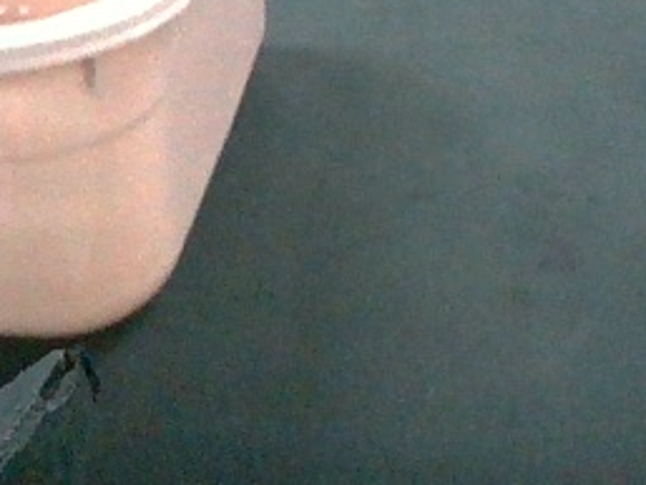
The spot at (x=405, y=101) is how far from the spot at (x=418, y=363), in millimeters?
Approx. 207 millimeters.
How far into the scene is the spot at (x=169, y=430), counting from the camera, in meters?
Approx. 0.373 meters.
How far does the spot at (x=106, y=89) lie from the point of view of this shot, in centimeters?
Approx. 32.5 centimeters.
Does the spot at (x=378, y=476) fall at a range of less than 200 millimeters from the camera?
No.
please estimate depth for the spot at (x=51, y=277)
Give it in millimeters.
Approx. 374 millimeters.
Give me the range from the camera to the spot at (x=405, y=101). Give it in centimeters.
Approx. 55.9 centimeters.
